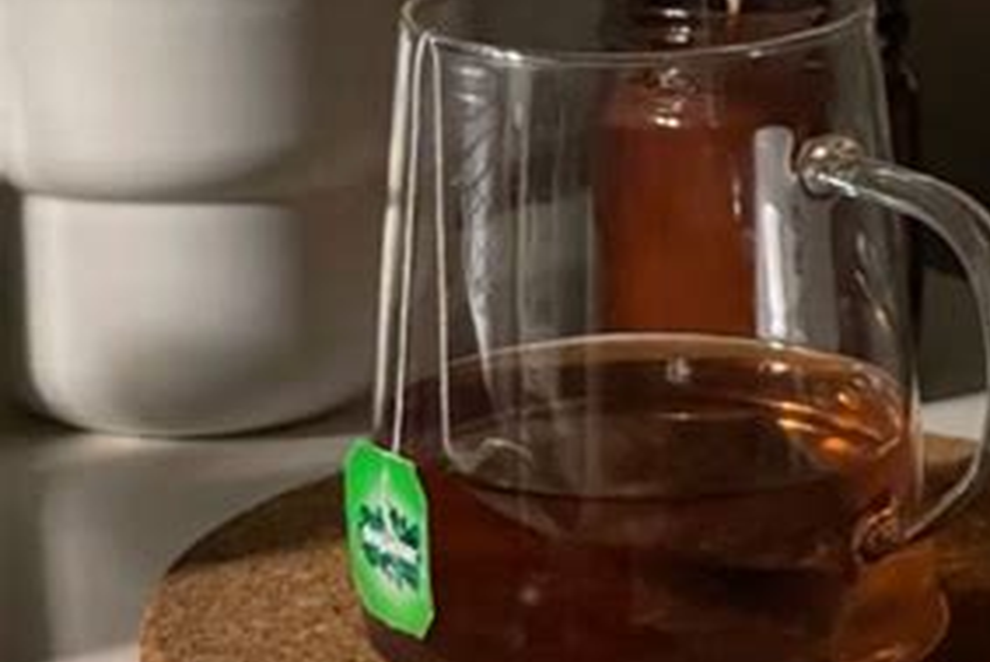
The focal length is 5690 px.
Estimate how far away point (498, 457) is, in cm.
96.6
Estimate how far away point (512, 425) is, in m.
0.970
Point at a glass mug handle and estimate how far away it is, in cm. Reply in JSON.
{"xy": [988, 299], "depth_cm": 96.8}
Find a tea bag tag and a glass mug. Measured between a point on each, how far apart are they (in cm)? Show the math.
Tea bag tag: at (390, 537), depth ≈ 97.3 cm
Glass mug: at (655, 345), depth ≈ 97.6 cm
Offset across the image ≈ 5.6 cm
Depth offset = 97.6 - 97.3 = 0.3 cm
Straight-line distance = sqrt(offset across the image^2 + depth offset^2) = sqrt(5.6^2 + 0.3^2) = 5.6 cm
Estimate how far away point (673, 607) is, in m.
0.949
